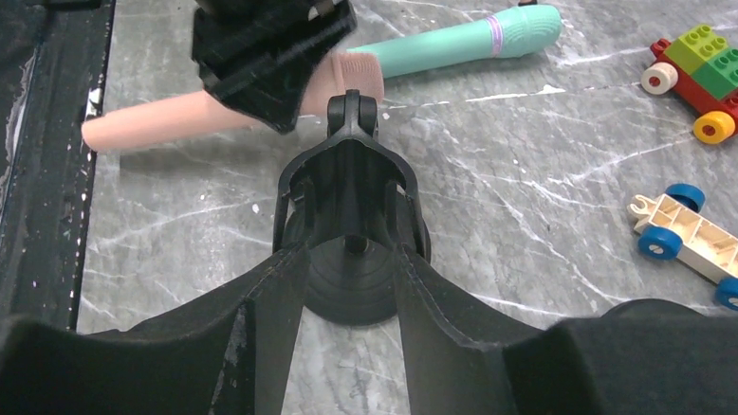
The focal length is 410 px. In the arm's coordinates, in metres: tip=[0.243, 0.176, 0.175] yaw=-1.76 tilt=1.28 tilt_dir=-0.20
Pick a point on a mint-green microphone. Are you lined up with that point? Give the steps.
Mint-green microphone: at (520, 29)
Spot straight below the gripper: (346, 316)
Error right in the image ~ 0.155 m
Error up in the image ~ 0.250 m
Image right, in the arm's axes = (cos(yaw), sin(yaw)) = (cos(-1.76), sin(-1.76)) = (-0.188, -0.982)
Image up, in the arm's axes = (-sin(yaw), cos(yaw)) = (0.982, -0.188)
Move = error right * image right + error up * image up = 0.155 * (-0.188, -0.982) + 0.250 * (0.982, -0.188) = (0.216, -0.199) m
Goal = tip + move = (0.243, 0.176) + (0.216, -0.199) = (0.459, -0.023) m
Length of the move = sqrt(0.216**2 + (-0.199)**2) = 0.294 m
Lined up (within 0.02 m)? 0.294 >= 0.02, so no
